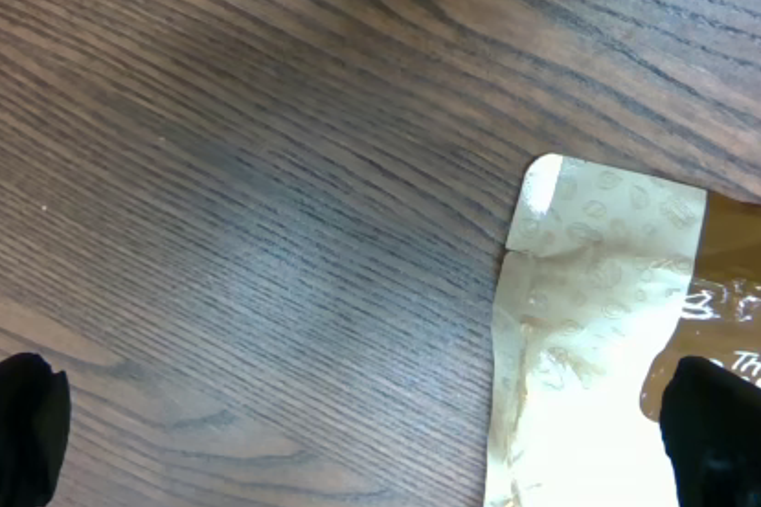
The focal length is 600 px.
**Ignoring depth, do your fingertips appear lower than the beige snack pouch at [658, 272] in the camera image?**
Yes

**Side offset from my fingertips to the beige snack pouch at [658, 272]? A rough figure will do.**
Right: 84 mm

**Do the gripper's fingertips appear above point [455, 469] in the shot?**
Yes

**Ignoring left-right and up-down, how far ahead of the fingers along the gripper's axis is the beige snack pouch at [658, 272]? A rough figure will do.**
60 mm

